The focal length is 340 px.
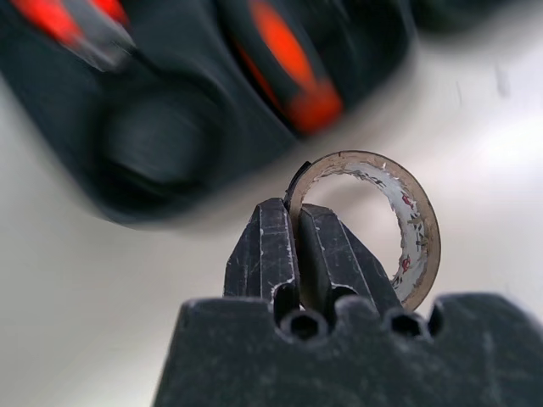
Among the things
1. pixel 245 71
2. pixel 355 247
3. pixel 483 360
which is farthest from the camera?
pixel 245 71

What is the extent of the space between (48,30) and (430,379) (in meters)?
0.17

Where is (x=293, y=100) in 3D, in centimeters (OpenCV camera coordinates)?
(1.0, -3.8, 12.6)

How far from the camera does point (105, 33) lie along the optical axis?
0.13 m

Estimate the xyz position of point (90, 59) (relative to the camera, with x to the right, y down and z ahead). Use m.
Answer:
(-0.070, -0.056, 0.131)

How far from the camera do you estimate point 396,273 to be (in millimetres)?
116

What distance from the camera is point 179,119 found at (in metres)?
0.13

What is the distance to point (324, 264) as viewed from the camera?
69 millimetres

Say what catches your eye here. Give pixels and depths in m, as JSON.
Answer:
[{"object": "small tape roll", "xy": [417, 221], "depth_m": 0.109}]

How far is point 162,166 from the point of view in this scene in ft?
0.42

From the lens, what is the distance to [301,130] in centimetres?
12.8

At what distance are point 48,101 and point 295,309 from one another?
12.4cm

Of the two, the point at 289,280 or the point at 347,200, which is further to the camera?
the point at 347,200

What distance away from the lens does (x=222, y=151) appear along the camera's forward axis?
12.8cm

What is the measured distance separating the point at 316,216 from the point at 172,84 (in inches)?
3.13

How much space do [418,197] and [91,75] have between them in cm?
12.9

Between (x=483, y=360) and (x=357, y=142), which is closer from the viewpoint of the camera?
(x=483, y=360)

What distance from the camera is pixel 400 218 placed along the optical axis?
0.12 m
